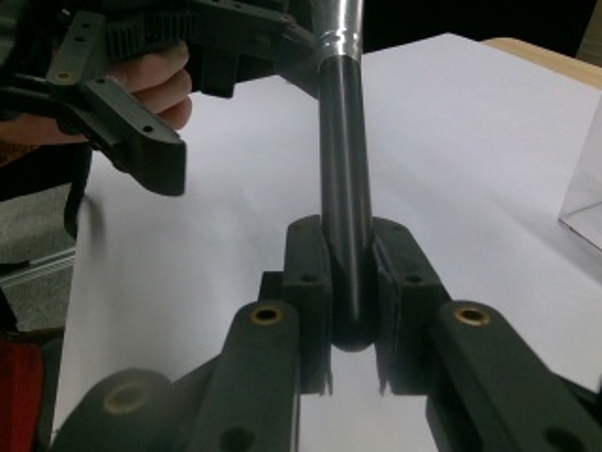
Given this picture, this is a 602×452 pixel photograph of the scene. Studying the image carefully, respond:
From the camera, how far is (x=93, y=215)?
33.8cm

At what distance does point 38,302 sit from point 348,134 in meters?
1.297

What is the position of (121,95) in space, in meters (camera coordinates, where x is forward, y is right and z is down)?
(0.127, -0.055, -0.040)

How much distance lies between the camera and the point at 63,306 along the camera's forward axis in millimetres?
1116

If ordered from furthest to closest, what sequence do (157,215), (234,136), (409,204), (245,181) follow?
1. (234,136)
2. (245,181)
3. (157,215)
4. (409,204)

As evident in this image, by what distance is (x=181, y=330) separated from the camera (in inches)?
9.42

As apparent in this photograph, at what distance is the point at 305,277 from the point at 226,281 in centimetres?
19.8

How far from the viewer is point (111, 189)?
0.366 m

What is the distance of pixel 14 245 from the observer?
1.329m

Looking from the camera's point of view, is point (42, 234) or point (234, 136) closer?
point (234, 136)

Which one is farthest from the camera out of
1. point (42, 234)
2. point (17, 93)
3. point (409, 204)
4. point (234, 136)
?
point (42, 234)

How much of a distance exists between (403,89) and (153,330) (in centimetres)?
36.2

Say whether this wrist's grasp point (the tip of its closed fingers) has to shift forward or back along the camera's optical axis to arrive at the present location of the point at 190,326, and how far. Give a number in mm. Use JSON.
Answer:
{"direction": "forward", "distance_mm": 128}

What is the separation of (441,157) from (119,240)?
267mm

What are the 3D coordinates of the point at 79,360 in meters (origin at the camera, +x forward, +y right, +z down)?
(0.231, -0.124, 0.076)

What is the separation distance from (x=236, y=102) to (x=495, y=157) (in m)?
0.292

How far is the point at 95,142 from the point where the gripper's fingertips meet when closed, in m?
0.083

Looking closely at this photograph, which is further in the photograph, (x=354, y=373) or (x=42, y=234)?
(x=42, y=234)

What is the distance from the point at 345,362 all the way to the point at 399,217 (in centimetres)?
12.1

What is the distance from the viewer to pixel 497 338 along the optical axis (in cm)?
6.1

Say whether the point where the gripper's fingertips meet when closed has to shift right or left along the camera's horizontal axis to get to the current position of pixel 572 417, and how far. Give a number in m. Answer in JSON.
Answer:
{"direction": "right", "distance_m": 0.020}

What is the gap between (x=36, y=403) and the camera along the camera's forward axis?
0.909 ft

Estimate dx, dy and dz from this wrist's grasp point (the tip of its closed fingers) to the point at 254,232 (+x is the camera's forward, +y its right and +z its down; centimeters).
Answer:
(18.5, -4.4, -0.1)

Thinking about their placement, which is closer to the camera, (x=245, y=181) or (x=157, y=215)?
(x=157, y=215)

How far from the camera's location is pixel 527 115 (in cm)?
37.8

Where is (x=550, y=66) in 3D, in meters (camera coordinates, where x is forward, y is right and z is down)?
(0.510, 0.317, -0.202)

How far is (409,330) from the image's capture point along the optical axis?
7.2 centimetres
